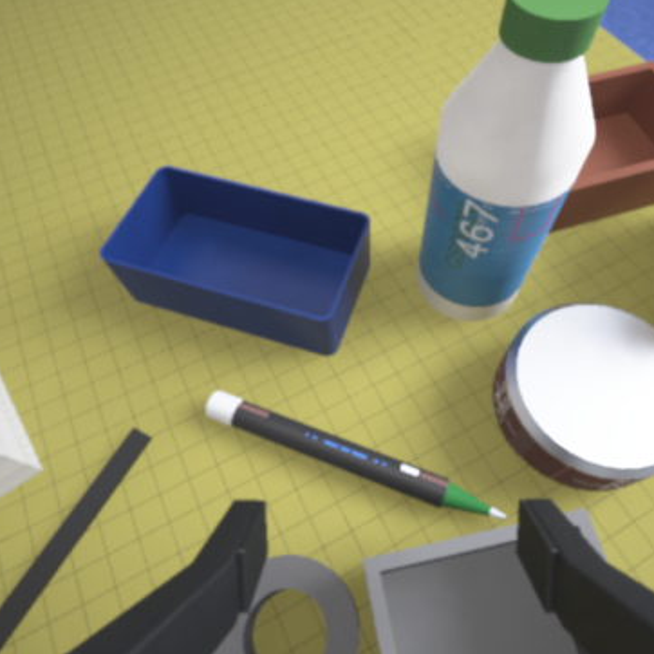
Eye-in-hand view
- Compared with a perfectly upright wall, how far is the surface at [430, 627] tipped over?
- about 90°
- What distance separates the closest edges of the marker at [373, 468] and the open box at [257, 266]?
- about 37 millimeters
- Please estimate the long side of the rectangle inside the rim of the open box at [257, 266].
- about 121 millimeters
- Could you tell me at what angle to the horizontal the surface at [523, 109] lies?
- about 61°
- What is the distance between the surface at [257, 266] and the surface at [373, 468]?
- about 137 millimeters
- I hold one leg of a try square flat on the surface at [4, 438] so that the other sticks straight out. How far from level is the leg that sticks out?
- about 0°
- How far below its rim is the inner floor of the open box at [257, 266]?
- about 37 millimeters
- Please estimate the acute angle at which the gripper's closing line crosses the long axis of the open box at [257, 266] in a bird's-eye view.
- about 18°
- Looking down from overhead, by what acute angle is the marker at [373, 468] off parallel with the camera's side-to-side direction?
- about 23°
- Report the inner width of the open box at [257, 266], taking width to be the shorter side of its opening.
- about 64 millimeters
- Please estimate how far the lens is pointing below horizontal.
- about 61°
